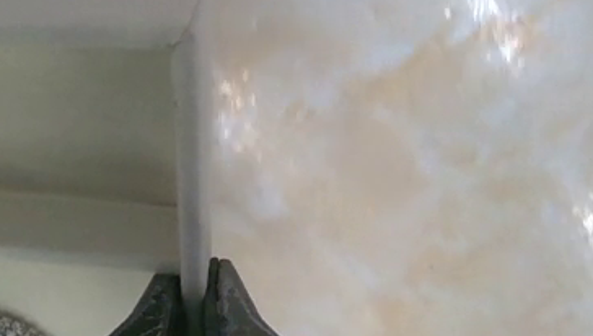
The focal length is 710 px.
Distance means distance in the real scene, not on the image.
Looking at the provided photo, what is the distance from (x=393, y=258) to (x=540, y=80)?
69 millimetres

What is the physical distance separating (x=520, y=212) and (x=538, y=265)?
2.2 centimetres

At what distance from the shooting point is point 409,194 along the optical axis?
0.717 feet

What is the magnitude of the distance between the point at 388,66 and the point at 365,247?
0.061 metres

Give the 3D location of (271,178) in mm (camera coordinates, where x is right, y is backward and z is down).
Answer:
(-8, -212, 3)

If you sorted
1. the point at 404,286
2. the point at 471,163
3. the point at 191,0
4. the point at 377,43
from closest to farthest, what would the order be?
the point at 191,0 < the point at 377,43 < the point at 471,163 < the point at 404,286

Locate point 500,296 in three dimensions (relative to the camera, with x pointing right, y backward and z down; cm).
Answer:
(6.7, -24.2, 4.2)

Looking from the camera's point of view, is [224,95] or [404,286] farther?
[404,286]

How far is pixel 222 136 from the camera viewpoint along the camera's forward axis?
0.203 meters

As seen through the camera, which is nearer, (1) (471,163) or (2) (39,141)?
(2) (39,141)

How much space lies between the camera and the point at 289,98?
0.200 meters

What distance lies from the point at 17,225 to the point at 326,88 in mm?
98

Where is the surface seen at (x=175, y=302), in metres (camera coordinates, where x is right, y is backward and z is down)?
(-0.020, -0.115, 0.022)

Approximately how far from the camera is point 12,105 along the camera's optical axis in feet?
0.413

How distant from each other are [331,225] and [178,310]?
113 mm

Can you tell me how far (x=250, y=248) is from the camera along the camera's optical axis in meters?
0.224

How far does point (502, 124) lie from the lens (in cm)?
21.0

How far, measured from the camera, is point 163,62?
121mm

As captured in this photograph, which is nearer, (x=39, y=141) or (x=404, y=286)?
(x=39, y=141)

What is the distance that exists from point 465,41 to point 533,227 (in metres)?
0.068

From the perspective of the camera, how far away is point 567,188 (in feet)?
0.729

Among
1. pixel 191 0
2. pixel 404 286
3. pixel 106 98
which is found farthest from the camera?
pixel 404 286

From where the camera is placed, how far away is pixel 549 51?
0.200m
